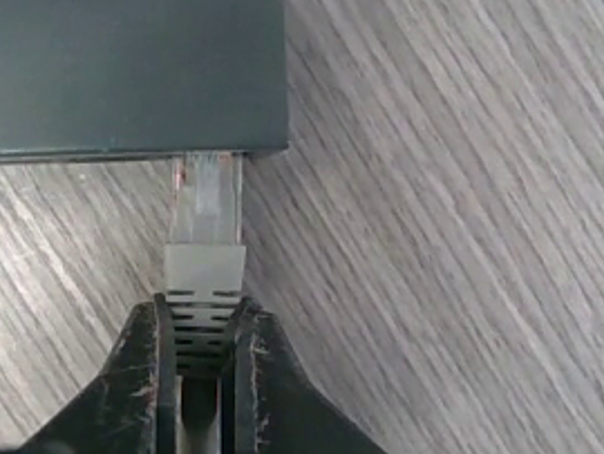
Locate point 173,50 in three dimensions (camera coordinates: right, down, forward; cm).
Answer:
(-1.9, -2.6, 13.0)

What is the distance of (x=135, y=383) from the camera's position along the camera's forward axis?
0.104 meters

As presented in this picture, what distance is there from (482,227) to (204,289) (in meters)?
0.056

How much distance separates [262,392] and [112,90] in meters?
0.053

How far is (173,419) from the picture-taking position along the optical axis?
10.1 cm

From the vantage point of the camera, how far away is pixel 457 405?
0.166m

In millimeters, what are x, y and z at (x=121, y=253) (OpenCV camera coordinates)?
(-32, 5, 155)

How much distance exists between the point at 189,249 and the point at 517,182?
65mm

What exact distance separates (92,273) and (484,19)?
8.6 cm

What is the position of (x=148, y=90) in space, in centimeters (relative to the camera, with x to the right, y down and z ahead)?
(-2.3, -2.0, 13.0)

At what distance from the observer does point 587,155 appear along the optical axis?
16.9 centimetres

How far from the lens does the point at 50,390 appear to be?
15.3 centimetres

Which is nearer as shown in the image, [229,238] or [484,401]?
[229,238]

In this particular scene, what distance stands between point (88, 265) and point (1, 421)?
32 mm

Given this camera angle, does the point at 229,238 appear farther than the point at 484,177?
No

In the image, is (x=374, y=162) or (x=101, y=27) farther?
(x=374, y=162)

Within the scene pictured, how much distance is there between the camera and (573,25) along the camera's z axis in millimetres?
169

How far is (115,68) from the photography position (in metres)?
0.129

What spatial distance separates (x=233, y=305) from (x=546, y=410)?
6.7 centimetres

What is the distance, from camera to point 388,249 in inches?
6.43

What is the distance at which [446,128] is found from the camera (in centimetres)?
16.5
